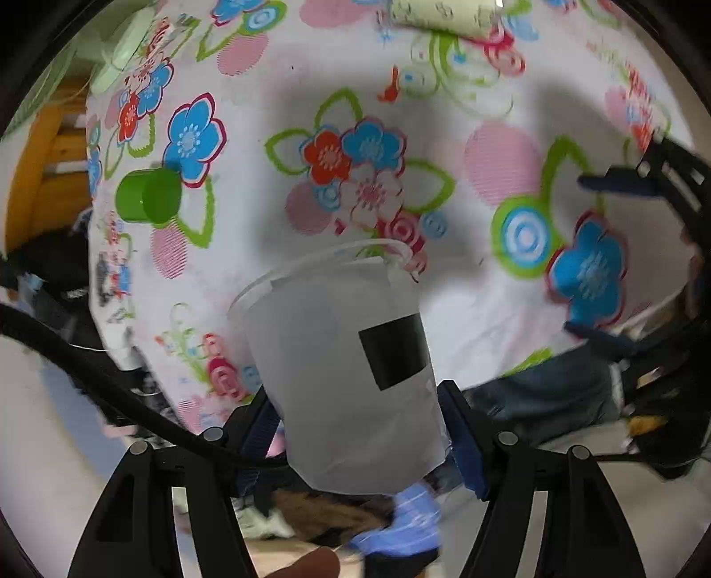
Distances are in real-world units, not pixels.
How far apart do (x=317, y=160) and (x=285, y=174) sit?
26mm

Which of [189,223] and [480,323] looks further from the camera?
[189,223]

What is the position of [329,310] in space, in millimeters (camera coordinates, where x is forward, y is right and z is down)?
(72, -8, 0)

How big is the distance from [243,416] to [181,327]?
0.707ft

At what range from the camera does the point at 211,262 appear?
208 mm

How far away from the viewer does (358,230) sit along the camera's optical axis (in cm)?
17.5

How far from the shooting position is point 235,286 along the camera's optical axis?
210 mm

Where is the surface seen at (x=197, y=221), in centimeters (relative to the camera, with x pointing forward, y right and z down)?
(19.9, -14.0, -7.7)

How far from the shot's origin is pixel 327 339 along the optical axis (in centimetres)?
7.1

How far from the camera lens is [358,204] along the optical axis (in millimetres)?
169

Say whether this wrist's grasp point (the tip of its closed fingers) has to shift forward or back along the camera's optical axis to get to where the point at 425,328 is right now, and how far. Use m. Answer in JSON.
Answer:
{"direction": "forward", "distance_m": 0.057}

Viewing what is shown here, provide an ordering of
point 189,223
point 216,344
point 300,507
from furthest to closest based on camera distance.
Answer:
1. point 300,507
2. point 216,344
3. point 189,223

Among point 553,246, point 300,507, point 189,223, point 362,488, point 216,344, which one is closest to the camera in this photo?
point 362,488

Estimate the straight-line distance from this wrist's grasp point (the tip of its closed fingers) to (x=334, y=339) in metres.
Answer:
0.07

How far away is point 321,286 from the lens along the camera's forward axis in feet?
0.24

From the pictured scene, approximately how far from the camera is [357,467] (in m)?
0.07

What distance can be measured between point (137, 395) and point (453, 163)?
1.06 m

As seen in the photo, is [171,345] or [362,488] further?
[171,345]

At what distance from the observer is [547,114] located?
0.384ft

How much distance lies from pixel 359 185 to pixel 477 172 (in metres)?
0.08

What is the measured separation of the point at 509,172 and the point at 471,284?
0.266 ft

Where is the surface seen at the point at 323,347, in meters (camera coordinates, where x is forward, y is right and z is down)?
(0.071, -0.009, 0.010)

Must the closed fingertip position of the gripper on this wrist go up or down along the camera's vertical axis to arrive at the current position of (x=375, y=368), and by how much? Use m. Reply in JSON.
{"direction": "up", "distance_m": 0.019}

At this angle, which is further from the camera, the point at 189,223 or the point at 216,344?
the point at 216,344

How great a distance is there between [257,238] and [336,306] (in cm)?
15.0

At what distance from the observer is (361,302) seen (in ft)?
0.24

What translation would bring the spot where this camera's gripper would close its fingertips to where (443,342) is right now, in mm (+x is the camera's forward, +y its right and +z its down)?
(57, 61, -12)
